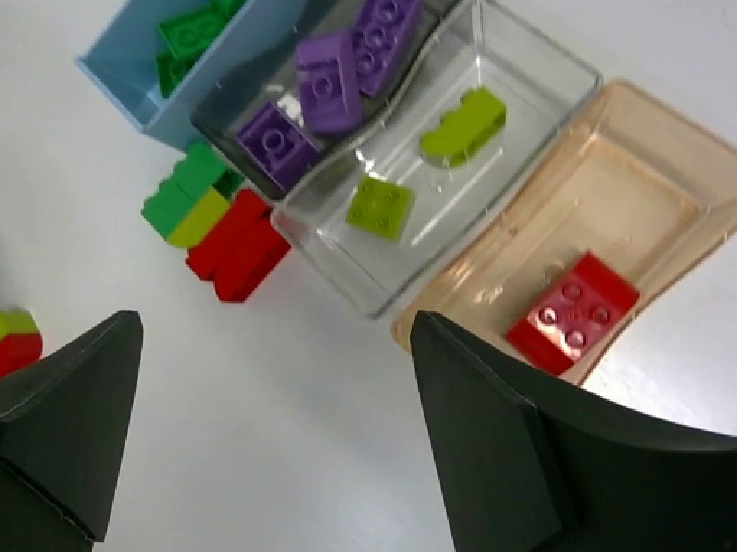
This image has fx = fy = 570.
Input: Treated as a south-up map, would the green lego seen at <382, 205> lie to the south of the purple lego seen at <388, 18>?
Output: No.
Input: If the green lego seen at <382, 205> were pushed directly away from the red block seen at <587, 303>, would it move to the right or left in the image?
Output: Left.
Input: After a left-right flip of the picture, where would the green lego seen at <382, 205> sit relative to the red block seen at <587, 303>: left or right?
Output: Right.
